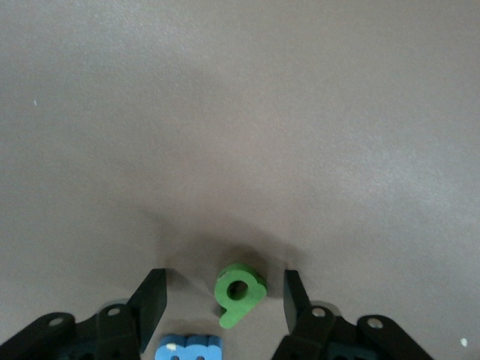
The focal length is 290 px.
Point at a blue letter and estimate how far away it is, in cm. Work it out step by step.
Pixel: (189, 349)
Edge pixels: (158, 347), (222, 347)
Span in pixels = 222 - 158 = 64 px
Real span ≈ 3.4 cm
Distance from the camera = focal length × real span / span in pixels = 290 × 3.4 / 64 = 15.4 cm
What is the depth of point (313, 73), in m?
0.137
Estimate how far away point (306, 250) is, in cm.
15.3
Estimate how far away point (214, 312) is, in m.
0.160
